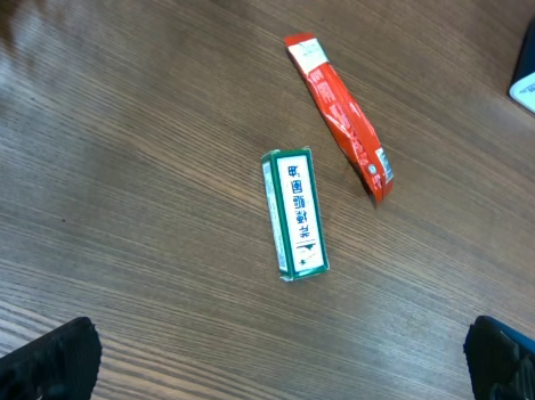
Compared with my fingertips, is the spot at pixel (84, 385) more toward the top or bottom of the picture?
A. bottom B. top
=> A
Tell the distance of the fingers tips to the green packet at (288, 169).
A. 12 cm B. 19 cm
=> B
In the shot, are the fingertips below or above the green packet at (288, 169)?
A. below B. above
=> A
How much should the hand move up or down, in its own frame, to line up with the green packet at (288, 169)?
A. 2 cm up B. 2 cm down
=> B
